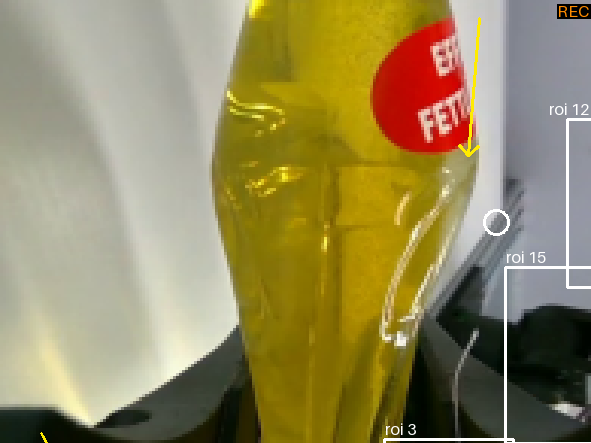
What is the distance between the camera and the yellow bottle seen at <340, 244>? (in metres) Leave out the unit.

0.086

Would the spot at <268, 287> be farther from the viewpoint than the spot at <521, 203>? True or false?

false

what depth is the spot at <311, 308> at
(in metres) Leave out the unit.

0.088

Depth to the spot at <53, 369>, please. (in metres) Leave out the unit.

0.201

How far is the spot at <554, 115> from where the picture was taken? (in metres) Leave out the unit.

0.674

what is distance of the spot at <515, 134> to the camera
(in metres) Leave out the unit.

0.713

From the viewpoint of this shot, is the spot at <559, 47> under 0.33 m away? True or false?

false

